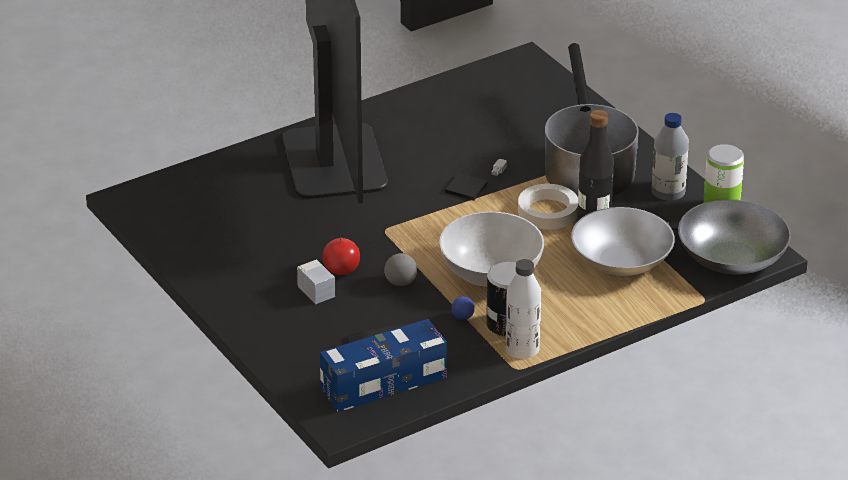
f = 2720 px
what is distance of the bowl at [734, 235] to the camera
Use m. Digits only.
Answer: 4.82
How much is the distance from the bottle at [670, 160] to the ball at [463, 308]? Use m. Digits only.
Answer: 0.52
Not the pixel distance, the real one: how far is the bowl at [734, 235] from the box at [383, 365]? Use m. Digits only.
Answer: 0.76
I need to know: is pixel [690, 33] nearer the camera than the box at [383, 365] is?
Answer: no
What's the straight distance from pixel [316, 266] over to pixel [690, 33]? Use m. Digits only.
Answer: 2.60
I want to know how far the ball at [463, 308] is from the camera. Use m. Digits only.
Answer: 4.60
Does the bottle at [670, 160] fall at a range of less than 2.4 m from the camera?
Answer: no
How far are pixel [333, 135] and pixel [259, 175] from each other? Use m. Digits only.
Answer: 0.18
